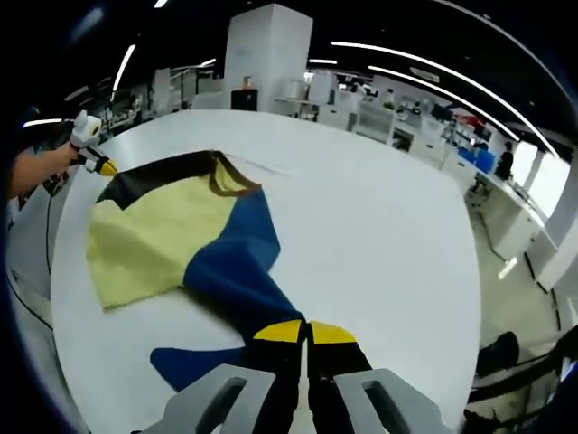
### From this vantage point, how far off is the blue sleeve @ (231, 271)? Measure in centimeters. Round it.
18 cm.

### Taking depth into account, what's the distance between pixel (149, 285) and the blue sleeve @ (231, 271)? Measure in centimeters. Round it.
About 11 cm, straight-line.

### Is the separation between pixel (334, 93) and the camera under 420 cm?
Yes.

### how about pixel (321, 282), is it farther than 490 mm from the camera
No.

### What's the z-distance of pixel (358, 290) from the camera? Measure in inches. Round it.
Around 8 in.

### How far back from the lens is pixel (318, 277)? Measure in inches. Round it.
That's 8 in.

